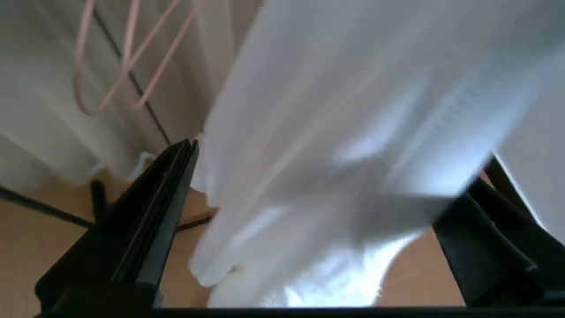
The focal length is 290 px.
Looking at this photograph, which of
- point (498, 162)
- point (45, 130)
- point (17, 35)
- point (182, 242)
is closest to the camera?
point (17, 35)

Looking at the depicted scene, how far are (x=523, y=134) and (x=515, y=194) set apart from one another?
0.942 feet

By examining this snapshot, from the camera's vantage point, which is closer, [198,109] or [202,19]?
[202,19]

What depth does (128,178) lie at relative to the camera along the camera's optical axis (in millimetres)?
1209

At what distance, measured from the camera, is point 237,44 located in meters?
0.87

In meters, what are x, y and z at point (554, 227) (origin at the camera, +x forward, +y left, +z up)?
(1.195, -1.160, -0.286)

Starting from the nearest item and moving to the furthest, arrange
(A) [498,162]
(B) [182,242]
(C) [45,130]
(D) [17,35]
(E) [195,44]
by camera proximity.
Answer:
1. (D) [17,35]
2. (E) [195,44]
3. (C) [45,130]
4. (B) [182,242]
5. (A) [498,162]

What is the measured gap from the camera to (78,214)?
1.13 m

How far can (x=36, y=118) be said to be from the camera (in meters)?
0.81

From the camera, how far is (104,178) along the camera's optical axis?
1192 millimetres

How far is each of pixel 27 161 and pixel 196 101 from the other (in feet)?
2.05

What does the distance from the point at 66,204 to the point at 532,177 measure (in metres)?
1.95

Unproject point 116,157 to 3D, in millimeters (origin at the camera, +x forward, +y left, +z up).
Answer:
(1080, 609, 7)

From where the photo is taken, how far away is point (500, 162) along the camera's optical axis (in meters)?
1.35

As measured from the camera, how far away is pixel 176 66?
0.84 meters

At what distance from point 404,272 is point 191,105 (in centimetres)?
108.5

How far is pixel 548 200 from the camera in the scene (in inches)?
47.01

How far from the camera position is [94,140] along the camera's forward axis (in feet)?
3.04

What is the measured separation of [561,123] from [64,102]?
1.67m

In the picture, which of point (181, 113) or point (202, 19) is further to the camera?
point (181, 113)

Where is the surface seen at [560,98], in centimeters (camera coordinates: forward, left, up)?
(105.5, -104.3, 22.6)

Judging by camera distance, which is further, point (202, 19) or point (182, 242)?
point (182, 242)

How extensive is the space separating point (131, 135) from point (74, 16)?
0.56m
